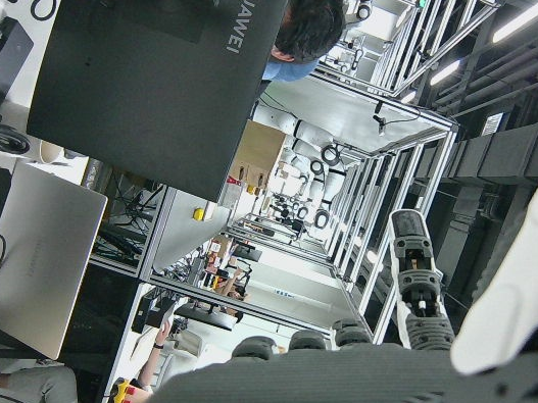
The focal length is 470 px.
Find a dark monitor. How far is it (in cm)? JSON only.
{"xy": [148, 84], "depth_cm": 69.0}
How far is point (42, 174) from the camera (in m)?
0.848
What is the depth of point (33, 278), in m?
0.873
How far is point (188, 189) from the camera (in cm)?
69.6
